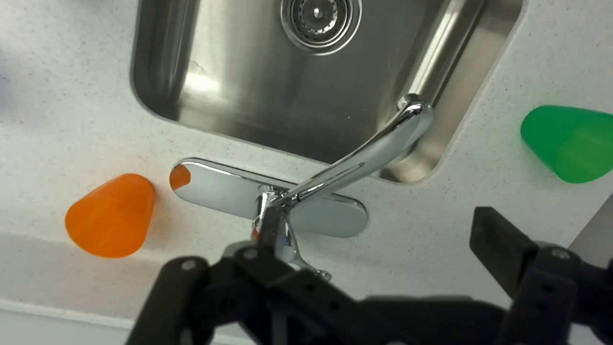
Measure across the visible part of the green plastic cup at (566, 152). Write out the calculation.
Real size ≈ 8.2 cm
Edges: (566, 106), (566, 181)
Size in the image = 181 − 106 = 75 px
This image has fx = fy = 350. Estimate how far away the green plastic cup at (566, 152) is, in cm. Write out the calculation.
Depth = focal length × real size ÷ size in the image = 350 × 8.2 ÷ 75 = 38.3 cm
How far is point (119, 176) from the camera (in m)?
0.42
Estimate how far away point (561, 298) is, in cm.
8.7
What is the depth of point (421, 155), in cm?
51.5
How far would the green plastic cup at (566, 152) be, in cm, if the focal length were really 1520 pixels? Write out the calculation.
Depth = focal length × real size ÷ size in the image = 1520 × 8.2 ÷ 75 = 166.2 cm
